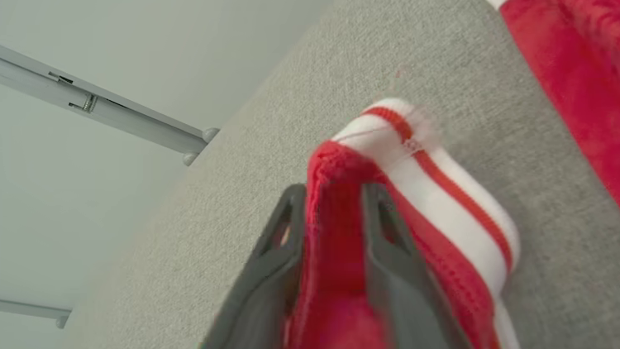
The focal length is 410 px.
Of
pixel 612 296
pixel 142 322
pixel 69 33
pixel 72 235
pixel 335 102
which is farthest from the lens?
pixel 72 235

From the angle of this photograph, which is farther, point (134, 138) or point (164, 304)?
point (134, 138)

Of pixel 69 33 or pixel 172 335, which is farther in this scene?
pixel 69 33

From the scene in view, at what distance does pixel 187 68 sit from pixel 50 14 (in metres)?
0.188

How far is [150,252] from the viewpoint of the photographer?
1.079 ft

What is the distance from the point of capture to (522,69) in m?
0.127

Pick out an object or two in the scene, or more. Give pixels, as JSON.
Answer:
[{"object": "red-and-white striped hem", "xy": [419, 171]}]

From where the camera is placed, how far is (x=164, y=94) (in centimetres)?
66.3

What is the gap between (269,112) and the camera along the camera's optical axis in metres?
0.257

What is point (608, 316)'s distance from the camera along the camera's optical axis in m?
0.089

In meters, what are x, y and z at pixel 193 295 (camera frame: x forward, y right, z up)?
(0.239, -0.067, -0.070)

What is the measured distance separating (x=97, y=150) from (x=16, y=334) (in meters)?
0.885

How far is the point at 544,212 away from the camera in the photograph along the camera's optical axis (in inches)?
4.20

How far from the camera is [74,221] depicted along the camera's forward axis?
2.944 ft

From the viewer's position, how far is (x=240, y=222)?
22.9cm

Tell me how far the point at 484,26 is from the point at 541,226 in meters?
0.078

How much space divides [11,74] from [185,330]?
0.568m

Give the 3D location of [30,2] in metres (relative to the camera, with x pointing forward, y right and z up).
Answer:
(0.515, -0.360, 0.222)
